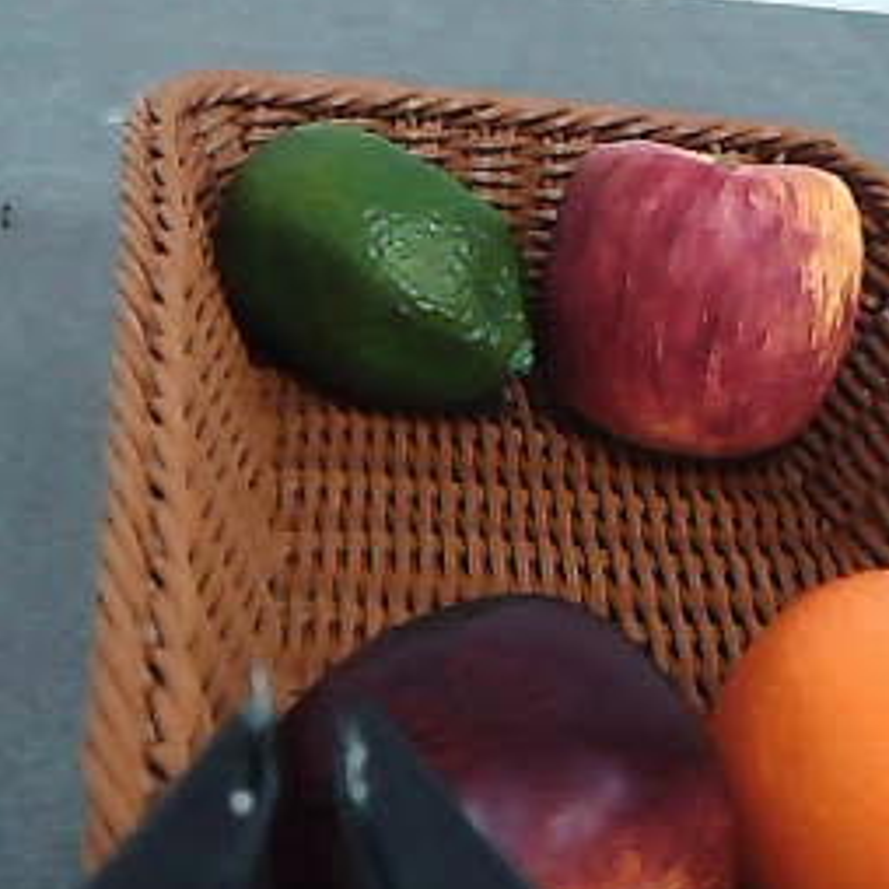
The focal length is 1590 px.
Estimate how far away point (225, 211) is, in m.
0.38
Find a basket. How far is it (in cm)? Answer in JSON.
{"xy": [288, 519], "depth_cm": 33.7}
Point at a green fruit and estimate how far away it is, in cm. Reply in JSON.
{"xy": [372, 274], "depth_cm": 35.0}
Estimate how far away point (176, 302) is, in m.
0.30
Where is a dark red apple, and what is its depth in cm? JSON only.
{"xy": [701, 288], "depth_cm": 33.7}
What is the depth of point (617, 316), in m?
0.35
